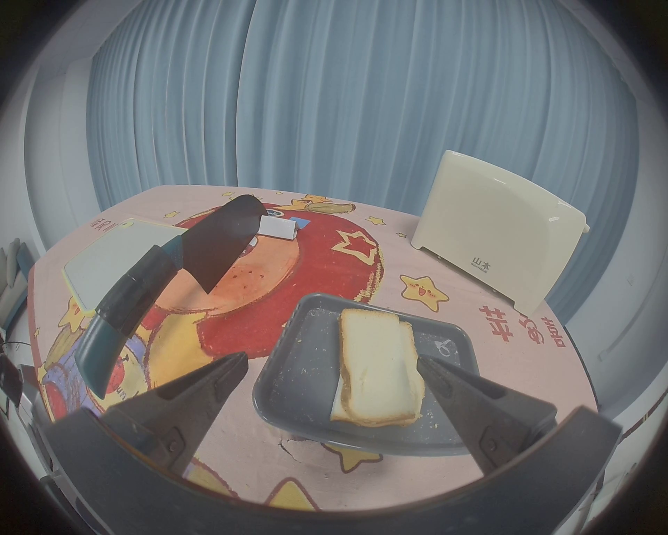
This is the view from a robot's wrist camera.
- closer to viewer the surface at 269,372 vs the surface at 446,174: the surface at 269,372
- the surface at 289,162 camera range: 86.5 cm
- the bread at 380,369 depth estimate: 9.8 cm
